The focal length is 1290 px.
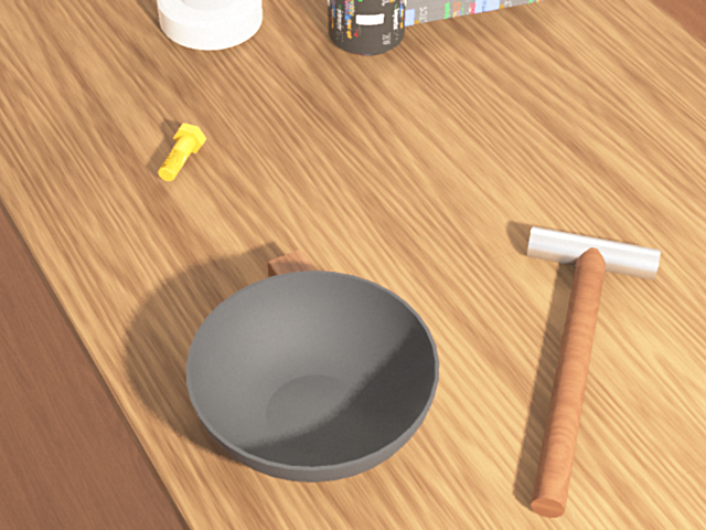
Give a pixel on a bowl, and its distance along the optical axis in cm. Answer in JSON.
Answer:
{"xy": [312, 374], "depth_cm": 102.8}

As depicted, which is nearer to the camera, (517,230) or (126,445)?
(517,230)

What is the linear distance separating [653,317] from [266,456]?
1.143 feet

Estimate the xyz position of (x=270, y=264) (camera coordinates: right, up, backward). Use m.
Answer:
(-0.068, 0.000, -1.072)

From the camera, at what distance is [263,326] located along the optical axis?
3.369 ft

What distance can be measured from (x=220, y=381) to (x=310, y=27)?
48.5cm

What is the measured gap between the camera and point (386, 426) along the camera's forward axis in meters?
0.985

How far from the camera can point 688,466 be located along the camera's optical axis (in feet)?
3.199

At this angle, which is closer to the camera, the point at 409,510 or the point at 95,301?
the point at 409,510

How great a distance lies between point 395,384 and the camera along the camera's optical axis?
39.58 inches

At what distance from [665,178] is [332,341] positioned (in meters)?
0.371

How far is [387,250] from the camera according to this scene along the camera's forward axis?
3.696 feet

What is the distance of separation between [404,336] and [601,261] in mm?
198

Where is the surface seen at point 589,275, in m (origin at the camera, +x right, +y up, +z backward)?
(0.197, -0.009, -1.073)

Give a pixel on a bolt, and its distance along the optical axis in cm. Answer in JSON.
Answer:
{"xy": [181, 150], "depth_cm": 118.3}

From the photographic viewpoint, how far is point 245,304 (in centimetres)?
101.3

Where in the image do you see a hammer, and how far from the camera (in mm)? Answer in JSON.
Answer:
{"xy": [576, 348], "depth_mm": 1020}

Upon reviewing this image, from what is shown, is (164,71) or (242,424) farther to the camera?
(164,71)

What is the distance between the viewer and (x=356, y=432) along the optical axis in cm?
99.1

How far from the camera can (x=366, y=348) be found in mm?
1028
